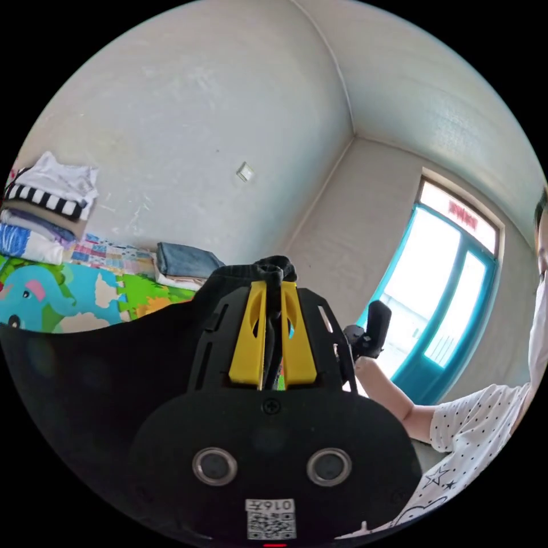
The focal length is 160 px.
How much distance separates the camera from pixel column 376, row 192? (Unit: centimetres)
Its depth is about 148.2 cm.

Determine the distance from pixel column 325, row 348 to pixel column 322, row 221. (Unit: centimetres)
It's about 191.3 cm.

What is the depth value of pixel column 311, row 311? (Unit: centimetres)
It's 9.2 cm away.

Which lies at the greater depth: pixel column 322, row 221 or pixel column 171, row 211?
Farther: pixel column 322, row 221

